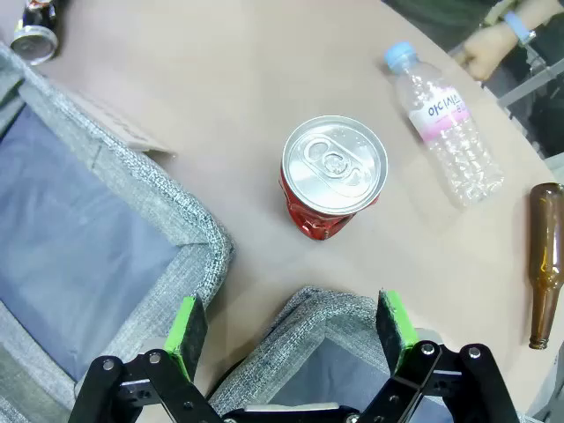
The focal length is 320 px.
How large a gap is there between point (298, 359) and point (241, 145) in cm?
18.5

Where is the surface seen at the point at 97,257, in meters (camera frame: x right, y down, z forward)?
(-0.153, 0.034, 0.233)

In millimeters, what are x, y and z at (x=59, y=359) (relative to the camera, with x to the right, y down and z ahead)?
(-197, 126, 213)

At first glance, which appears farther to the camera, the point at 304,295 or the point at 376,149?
the point at 304,295

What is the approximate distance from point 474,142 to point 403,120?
0.093m

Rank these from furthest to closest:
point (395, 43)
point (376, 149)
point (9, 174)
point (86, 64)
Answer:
point (395, 43) → point (86, 64) → point (9, 174) → point (376, 149)

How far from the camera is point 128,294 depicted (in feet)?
0.762

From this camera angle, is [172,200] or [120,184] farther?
[120,184]

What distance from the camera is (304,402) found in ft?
0.783

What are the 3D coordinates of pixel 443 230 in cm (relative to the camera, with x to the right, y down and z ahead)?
(15.9, 1.3, 28.8)

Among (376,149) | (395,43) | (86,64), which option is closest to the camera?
(376,149)

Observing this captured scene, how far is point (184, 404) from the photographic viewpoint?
79 millimetres

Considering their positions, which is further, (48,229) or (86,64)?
(86,64)

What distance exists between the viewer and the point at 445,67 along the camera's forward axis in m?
0.318

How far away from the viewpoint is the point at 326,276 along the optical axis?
265 mm

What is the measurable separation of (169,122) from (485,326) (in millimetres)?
379

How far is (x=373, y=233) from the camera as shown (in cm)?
27.6

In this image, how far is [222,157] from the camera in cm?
26.6

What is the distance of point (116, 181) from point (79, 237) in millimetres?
63

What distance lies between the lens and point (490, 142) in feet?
1.031

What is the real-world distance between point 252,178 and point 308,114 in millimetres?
81

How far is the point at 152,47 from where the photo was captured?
270 mm

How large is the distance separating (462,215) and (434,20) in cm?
27.1
